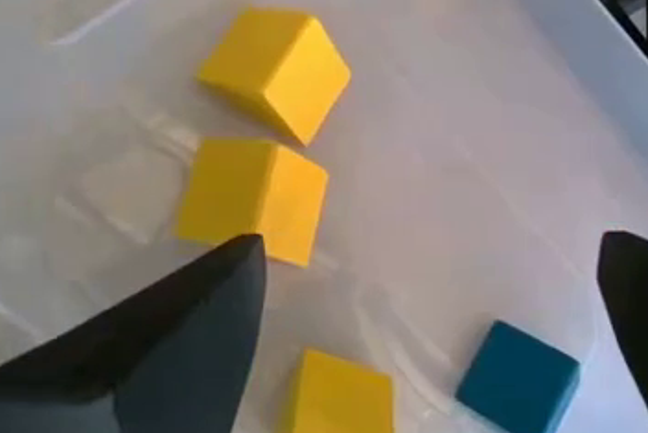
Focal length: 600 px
Q: Would the fingers be to the right of the blue block at (518, 387) in this picture? Write 1 for yes and 0 for no.
A: 0
Q: Is advancing the gripper 5.8 inches enough to take its fingertips past the blue block at (518, 387)? Write 1 for yes and 0 for no.
A: 1
